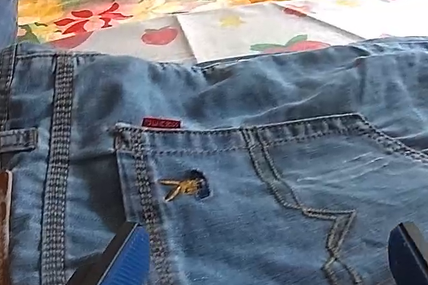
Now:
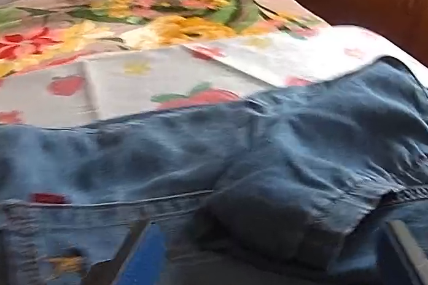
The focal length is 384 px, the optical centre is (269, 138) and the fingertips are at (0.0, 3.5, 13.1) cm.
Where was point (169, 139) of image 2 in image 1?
[280, 76]
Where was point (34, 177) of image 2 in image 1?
[144, 104]
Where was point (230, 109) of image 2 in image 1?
[337, 53]
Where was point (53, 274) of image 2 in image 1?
[168, 197]
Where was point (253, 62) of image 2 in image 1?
[346, 19]
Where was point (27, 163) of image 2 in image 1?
[136, 90]
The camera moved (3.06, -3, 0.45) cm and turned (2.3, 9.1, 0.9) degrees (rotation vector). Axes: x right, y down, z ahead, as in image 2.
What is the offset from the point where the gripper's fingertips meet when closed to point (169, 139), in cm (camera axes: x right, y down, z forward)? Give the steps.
Match in image 1: (280, 76)
Lens distortion: small
Corrected for the turn = (280, 76) rotated by (-2.3, -9.1, -0.9) degrees = (218, 92)
Disparity in x = 218 - 169 = 49 px
Pixels from centre = 218 - 269 = -51 px
Depth = (focal length * move right - pixels from centre * move ahead) / disparity = (384 * 3.06 - (-51) * 0.45) / 49 = (1175.04 - (-22.95)) / 49 = 1197.99 / 49 = 24.4 cm
Right of the camera = (x - centre x) * depth / focal length = (169 - 269) * 24.4 / 384 = -6.4 cm
Down from the camera = (y - centre y) * depth / focal length = (139 - 138) * 24.4 / 384 = 0.1 cm
Offset = (right, down, depth) - fingertips = (-6.4, 0.1, 24.4) - (0.0, 3.5, 13.1) = (-6.4, -3.4, 11.3) cm
Would the fingertips close on that exact spot? no
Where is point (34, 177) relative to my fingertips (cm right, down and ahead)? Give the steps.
Match in image 1: (144, 104)
Lens distortion: too large to triangulate
Estimated depth ~ 17.7 cm
Right of the camera ~ -12.6 cm
Down from the camera ~ 2.1 cm
Offset = (right, down, depth) - fingertips = (-12.6, 2.1, 17.7) - (0.0, 3.5, 13.1) = (-12.6, -1.4, 4.6) cm
Would the fingertips close on that exact spot? no
